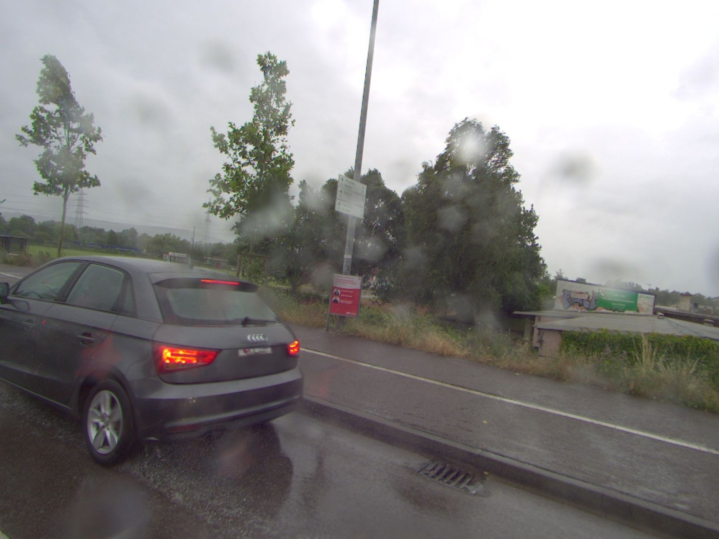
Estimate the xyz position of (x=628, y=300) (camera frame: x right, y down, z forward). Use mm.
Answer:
(30267, 3310, 48675)

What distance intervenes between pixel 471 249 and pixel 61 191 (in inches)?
1112

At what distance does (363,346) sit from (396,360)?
1090 mm

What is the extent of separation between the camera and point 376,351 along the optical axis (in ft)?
26.8

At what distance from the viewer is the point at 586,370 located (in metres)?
7.31

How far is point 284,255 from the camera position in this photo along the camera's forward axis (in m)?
43.0

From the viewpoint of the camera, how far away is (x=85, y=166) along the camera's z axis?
20.7 metres

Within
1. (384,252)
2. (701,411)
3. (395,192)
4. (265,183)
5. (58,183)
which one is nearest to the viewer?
(701,411)

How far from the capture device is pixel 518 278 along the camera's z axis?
48.0 metres

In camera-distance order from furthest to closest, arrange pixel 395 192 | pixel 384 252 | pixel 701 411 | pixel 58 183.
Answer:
pixel 395 192
pixel 384 252
pixel 58 183
pixel 701 411

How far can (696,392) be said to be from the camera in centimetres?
650

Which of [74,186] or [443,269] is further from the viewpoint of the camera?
[443,269]

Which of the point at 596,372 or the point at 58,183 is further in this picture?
the point at 58,183

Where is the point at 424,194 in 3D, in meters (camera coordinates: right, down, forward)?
(4.94, -5.44, 33.56)

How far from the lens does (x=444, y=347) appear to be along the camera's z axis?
27.8ft

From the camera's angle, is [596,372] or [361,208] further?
[361,208]

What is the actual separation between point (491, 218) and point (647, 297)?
2622 cm

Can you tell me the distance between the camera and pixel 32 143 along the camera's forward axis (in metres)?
18.8

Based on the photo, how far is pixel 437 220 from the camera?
34118 millimetres

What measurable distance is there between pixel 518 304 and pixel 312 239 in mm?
29176

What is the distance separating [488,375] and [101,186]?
1851 cm

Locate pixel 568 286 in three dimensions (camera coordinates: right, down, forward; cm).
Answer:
(2507, 198, 5223)

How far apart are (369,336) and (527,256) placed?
46888mm
